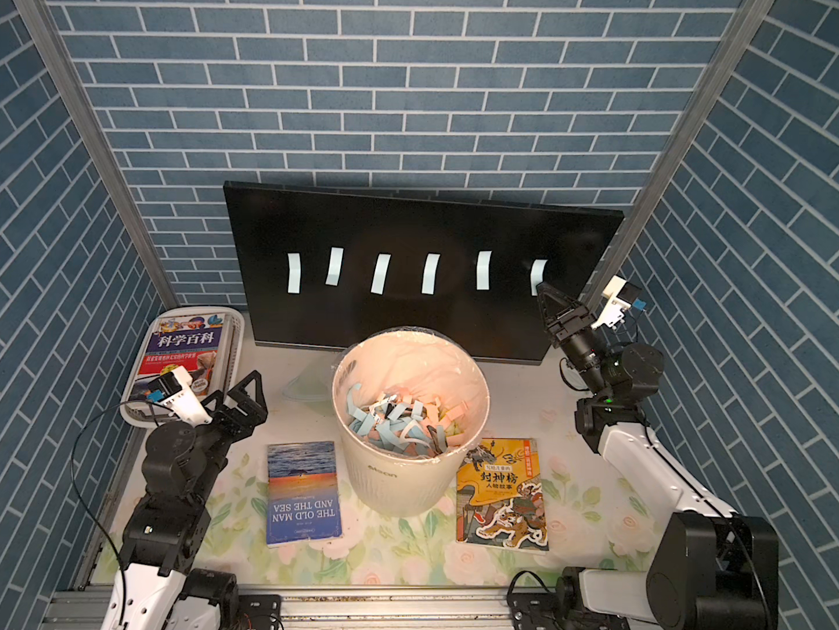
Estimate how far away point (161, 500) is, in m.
0.52
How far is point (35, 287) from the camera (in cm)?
72.5
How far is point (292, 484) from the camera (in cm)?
89.3
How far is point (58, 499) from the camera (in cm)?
78.4
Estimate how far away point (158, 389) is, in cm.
58.0
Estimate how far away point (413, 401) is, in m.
0.91
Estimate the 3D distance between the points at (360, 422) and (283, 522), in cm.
24.6
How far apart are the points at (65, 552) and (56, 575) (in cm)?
3.8
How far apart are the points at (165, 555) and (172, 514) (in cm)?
5.0
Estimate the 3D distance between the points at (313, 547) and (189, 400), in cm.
41.2
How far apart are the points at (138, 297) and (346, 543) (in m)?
0.77
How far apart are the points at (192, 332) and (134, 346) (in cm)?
14.9
